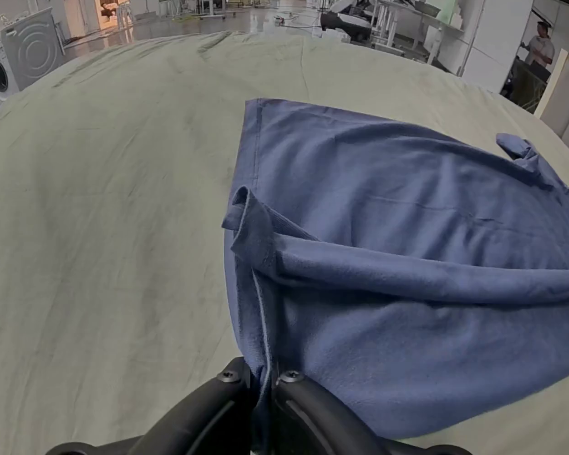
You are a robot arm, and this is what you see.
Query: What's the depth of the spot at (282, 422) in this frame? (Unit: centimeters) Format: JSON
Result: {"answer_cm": 7.1}
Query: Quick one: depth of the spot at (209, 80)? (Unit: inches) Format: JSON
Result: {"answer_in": 14.7}
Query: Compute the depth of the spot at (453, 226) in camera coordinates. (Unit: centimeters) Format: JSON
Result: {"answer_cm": 18.4}
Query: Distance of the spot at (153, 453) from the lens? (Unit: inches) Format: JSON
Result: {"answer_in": 1.6}
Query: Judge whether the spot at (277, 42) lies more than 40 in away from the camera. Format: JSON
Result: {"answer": false}
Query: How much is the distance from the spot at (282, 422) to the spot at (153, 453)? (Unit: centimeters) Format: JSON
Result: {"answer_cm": 4.5}
